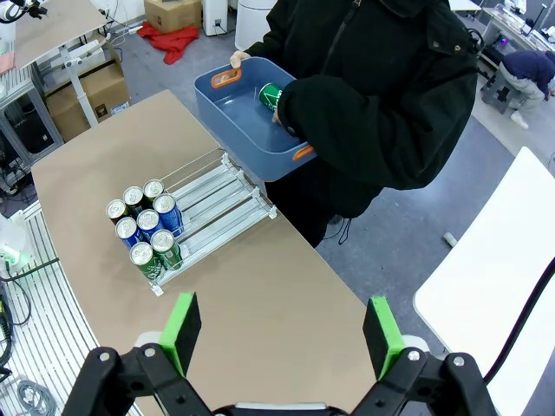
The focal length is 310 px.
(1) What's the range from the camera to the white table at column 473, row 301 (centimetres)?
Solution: 78.3 centimeters
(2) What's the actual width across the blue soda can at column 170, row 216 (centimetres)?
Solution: 4.9 centimeters
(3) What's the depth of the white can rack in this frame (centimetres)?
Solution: 84.8 centimeters
